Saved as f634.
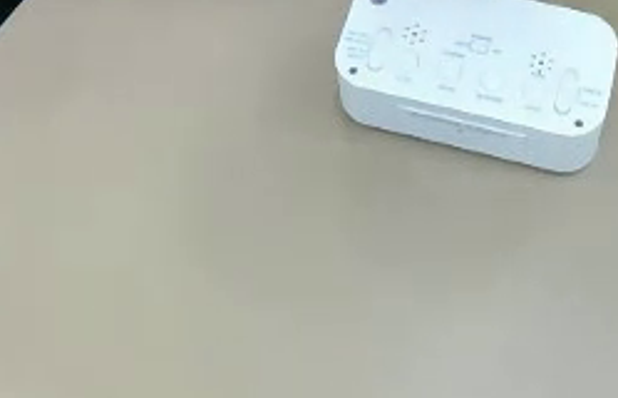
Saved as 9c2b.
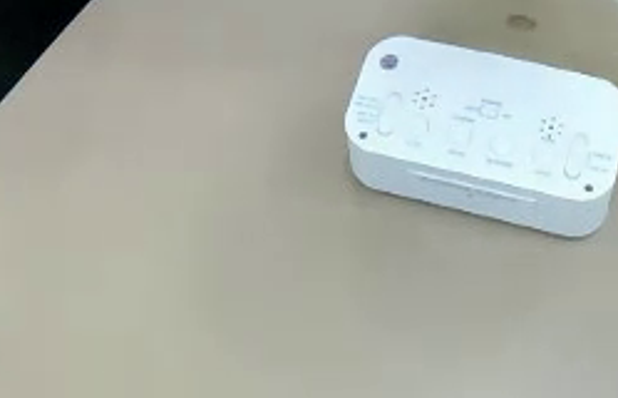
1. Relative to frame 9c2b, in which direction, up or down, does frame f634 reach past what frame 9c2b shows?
Down.
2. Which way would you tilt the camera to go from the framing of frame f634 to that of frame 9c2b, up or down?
Up.
